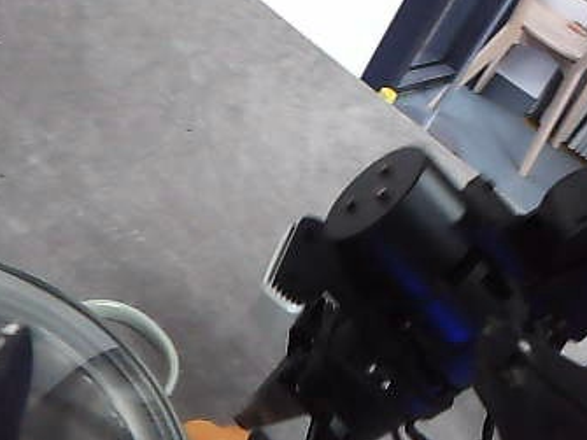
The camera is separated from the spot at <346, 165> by 89.2 cm.
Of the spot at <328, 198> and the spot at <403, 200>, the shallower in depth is the spot at <403, 200>.
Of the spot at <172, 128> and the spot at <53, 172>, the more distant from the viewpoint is the spot at <172, 128>.
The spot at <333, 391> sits 38.0 cm from the camera.
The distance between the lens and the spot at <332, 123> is 95.3 cm.
